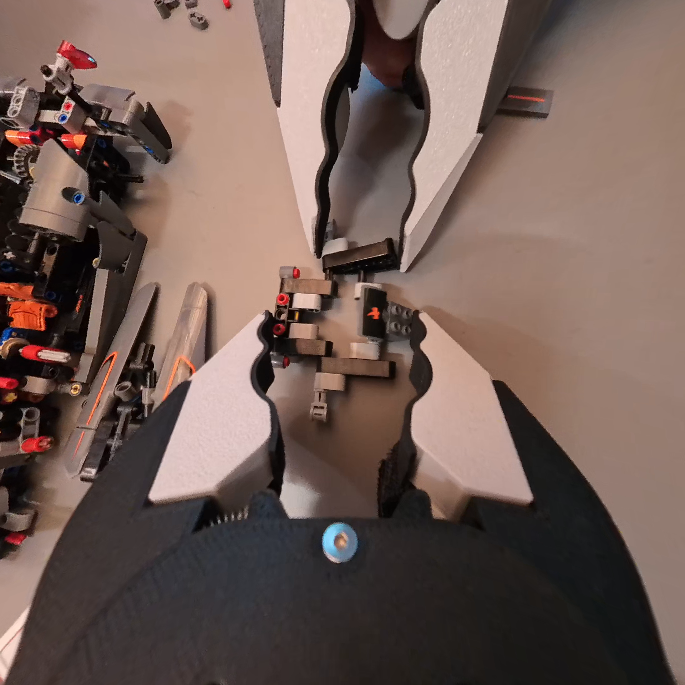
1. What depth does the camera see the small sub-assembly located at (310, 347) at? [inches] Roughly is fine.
about 6 in
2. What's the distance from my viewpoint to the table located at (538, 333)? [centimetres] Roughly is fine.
about 15 cm
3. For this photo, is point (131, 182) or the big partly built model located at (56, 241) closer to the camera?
the big partly built model located at (56, 241)
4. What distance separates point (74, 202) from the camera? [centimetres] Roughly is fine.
about 15 cm
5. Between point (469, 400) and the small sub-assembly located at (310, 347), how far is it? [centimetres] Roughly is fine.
about 8 cm
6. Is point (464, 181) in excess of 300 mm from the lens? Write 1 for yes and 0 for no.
0
